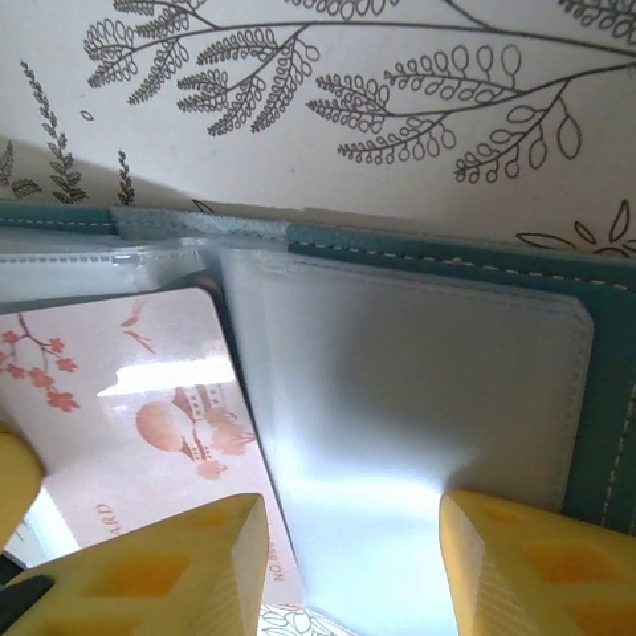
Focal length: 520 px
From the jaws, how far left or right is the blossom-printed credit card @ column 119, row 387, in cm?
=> 4.8 to the left
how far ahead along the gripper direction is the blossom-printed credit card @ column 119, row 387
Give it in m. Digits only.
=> 0.019
